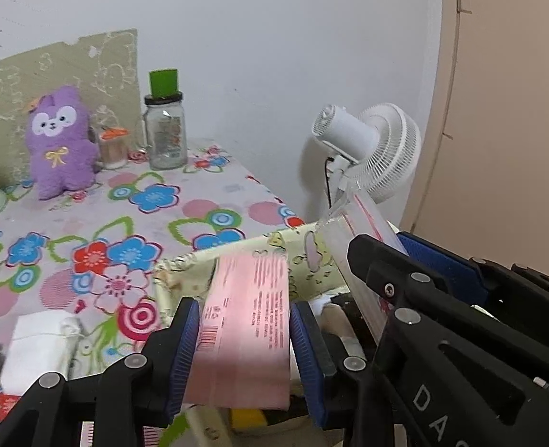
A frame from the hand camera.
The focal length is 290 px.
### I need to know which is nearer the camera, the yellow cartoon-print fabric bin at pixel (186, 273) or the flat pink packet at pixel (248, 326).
The flat pink packet

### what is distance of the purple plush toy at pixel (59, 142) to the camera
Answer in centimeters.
40.2 cm

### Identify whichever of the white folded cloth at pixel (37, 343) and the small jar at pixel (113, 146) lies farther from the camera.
The small jar

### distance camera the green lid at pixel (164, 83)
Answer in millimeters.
444 mm

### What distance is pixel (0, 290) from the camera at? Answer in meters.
0.237 m

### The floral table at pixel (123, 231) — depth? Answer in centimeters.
35.9 cm

